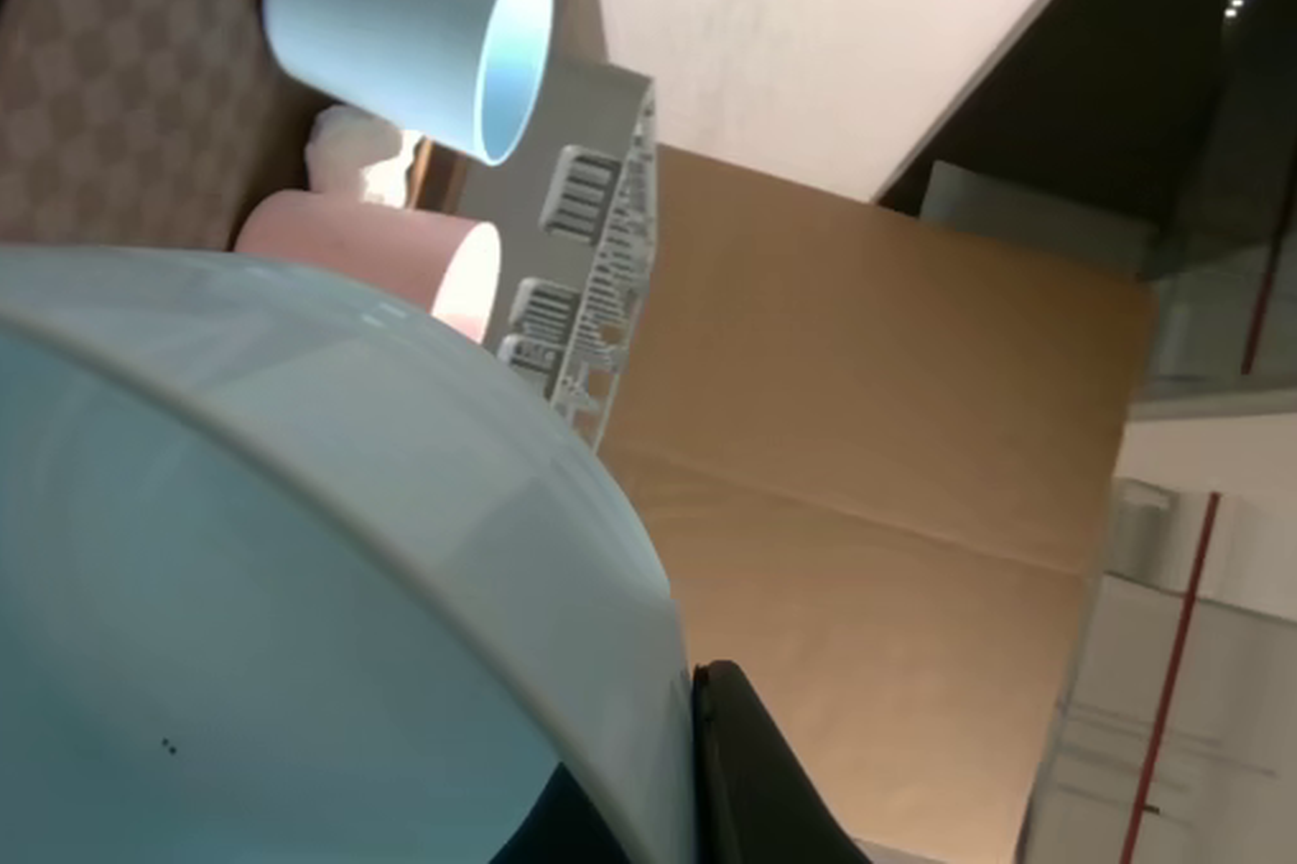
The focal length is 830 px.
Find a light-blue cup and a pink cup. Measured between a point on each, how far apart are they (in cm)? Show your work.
Light-blue cup: pixel (424, 44), depth: about 26.9 cm
Pink cup: pixel (419, 253), depth: about 29.9 cm
Gap in the image plane: about 6.4 cm
Depth gap = 29.9 - 26.9 = 3.0 cm
Distance = sqrt(gap in the image plane^2 + depth gap^2) = sqrt(6.4^2 + 3.0^2) = 7.1 cm
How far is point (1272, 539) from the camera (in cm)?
285.8
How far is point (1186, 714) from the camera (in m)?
3.02
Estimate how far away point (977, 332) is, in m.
1.11
